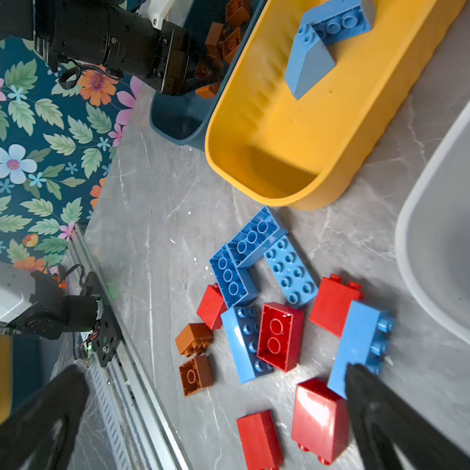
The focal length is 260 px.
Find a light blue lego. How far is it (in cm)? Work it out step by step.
Location: (238, 319)
Opposite edges: (230, 347), (258, 339)
Span in the image = √((258 - 230)² + (347 - 339)²) = 29 px
Real span ≈ 2.8 cm
Depth = focal length · real span / span in the image = 260 · 2.8 / 29 = 25.1 cm
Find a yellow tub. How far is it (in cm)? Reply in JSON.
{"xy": [288, 147], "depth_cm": 29.5}
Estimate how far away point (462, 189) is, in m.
0.165
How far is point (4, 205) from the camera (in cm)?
68.6
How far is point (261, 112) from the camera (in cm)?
31.5
